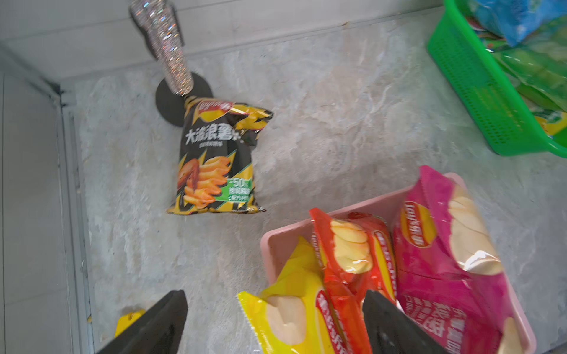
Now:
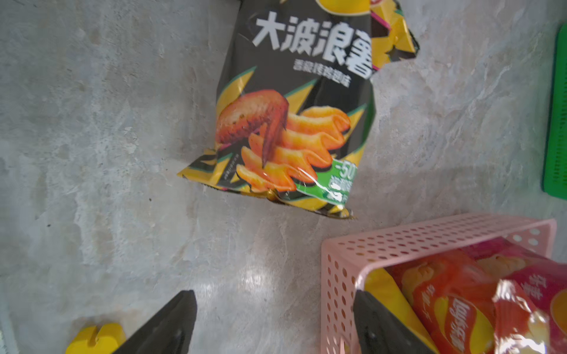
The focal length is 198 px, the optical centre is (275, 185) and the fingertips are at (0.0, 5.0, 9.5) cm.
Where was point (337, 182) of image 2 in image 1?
[234, 190]
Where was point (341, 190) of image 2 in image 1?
[238, 193]
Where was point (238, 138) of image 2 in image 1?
[183, 183]
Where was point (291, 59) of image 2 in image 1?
[198, 144]
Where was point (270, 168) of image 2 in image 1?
[197, 192]
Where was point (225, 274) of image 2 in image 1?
[204, 272]
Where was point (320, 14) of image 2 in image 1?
[205, 124]
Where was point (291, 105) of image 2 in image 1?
[199, 162]
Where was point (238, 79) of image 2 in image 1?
[182, 159]
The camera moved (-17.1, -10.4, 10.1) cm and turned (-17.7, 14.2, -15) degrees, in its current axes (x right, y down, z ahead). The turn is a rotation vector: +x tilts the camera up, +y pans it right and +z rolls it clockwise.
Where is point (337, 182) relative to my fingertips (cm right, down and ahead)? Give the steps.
In image 1: (234, 190)
Lens distortion: small
Without the rotation = (234, 190) rotated by (17.7, -14.2, 15) degrees = (184, 105)
Disparity in x = 184 − 337 = -153 px
Pixels from centre = 184 − 275 = -91 px
Depth = (focal length × move right − pixels from centre × move ahead) / disparity = (198 × (-17.1) − (-91) × 10.1) / (-153) = (-3385.8 − (-919.1)) / (-153) = -2466.7 / (-153) = 16.1 cm
Right of the camera = (x − centre x) × depth / focal length = (337 − 275) × 16.1 / 198 = 5.0 cm
Down from the camera = (y − centre y) × depth / focal length = (182 − 185) × 16.1 / 198 = -0.2 cm
Offset = (right, down, depth) − fingertips = (5.0, -0.2, 16.1) − (0.0, 5.0, 9.5) = (5.0, -5.2, 6.6) cm
Would closing now pinch that exact spot? no
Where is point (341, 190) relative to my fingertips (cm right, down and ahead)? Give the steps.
In image 1: (238, 193)
Lens distortion: small
Without the rotation = (238, 193) rotated by (17.7, -14.2, 15) degrees = (188, 110)
Disparity in x = 188 − 341 = -153 px
Pixels from centre = 188 − 275 = -87 px
Depth = (focal length × move right − pixels from centre × move ahead) / disparity = (198 × (-17.1) − (-87) × 10.1) / (-153) = (-3385.8 − (-878.7)) / (-153) = -2507.1 / (-153) = 16.4 cm
Right of the camera = (x − centre x) × depth / focal length = (341 − 275) × 16.4 / 198 = 5.5 cm
Down from the camera = (y − centre y) × depth / focal length = (190 − 185) × 16.4 / 198 = 0.4 cm
Offset = (right, down, depth) − fingertips = (5.5, 0.4, 16.4) − (0.0, 5.0, 9.5) = (5.5, -4.6, 6.9) cm
Would closing now pinch that exact spot? no
